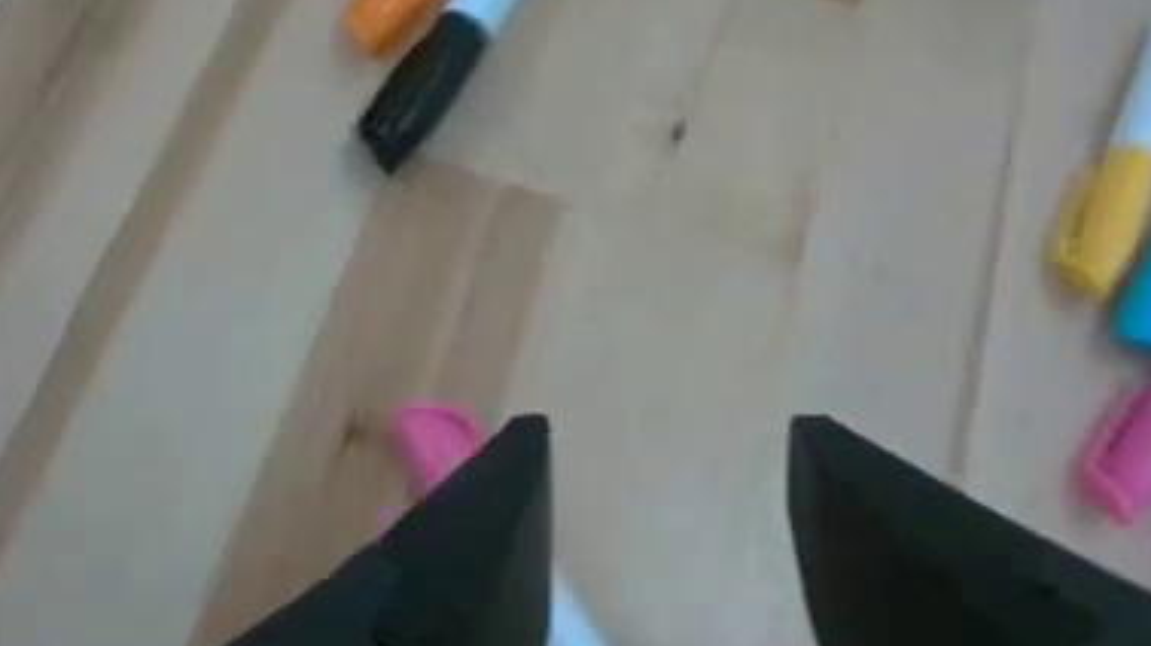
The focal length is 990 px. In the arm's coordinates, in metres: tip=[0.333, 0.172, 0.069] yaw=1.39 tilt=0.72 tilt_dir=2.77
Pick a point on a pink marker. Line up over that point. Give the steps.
Pink marker: at (439, 437)
Spot straight below the gripper: (560, 526)
Offset right in the picture ≈ -0.023 m
Offset up in the picture ≈ 0.015 m
Picture right, in the arm's axes = (cos(yaw), sin(yaw)) = (cos(1.39), sin(1.39)) = (0.180, 0.984)
Picture up, in the arm's axes = (-sin(yaw), cos(yaw)) = (-0.984, 0.180)
Move = offset right × picture right + offset up × picture up = -0.023 × (0.180, 0.984) + 0.015 × (-0.984, 0.180) = (-0.019, -0.020) m
New position = tip + move = (0.333, 0.172) + (-0.019, -0.020) = (0.314, 0.152) m
Length of the move = √((-0.019)² + (-0.020)²) = 0.028 m
Already lined up (within 0.02 m)? 0.028 ≥ 0.02, so no
